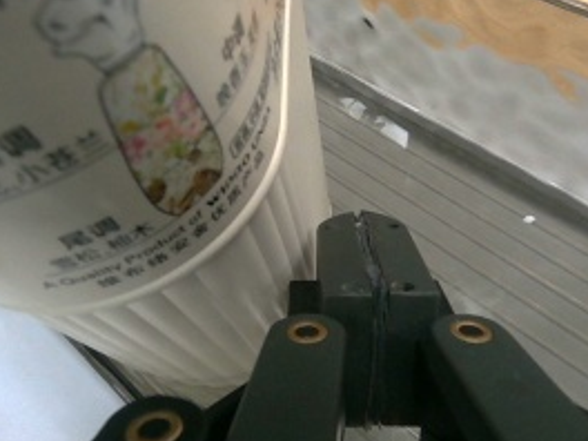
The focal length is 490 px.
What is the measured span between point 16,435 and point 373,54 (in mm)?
200

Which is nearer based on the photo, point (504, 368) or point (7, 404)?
point (504, 368)

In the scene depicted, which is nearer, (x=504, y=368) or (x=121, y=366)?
(x=504, y=368)

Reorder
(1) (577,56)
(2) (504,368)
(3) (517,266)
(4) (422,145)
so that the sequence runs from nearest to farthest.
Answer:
(2) (504,368)
(1) (577,56)
(3) (517,266)
(4) (422,145)

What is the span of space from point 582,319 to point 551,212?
0.042m

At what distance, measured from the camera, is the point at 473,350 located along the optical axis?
0.065 meters

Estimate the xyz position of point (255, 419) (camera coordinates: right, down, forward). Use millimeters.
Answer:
(-4, 23, 55)

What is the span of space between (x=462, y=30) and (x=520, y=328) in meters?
0.106

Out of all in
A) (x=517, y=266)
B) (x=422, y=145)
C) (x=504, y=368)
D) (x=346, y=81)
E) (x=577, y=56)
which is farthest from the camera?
(x=346, y=81)

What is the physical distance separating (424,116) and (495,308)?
89 mm

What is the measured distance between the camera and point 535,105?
16.7cm

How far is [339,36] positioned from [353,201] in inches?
3.05

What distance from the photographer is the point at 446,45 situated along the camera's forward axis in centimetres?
17.6

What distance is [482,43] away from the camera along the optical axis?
0.536ft

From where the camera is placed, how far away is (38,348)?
186mm

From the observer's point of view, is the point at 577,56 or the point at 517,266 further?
the point at 517,266

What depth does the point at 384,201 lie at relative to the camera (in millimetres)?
196

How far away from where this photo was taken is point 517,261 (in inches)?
6.91

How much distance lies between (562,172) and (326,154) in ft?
0.309

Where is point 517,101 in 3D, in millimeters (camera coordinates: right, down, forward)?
(81, -43, 172)

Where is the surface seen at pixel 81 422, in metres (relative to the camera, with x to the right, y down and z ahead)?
(-0.073, 0.070, 0.170)

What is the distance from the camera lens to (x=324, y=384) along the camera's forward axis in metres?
0.060

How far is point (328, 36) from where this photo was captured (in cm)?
22.3
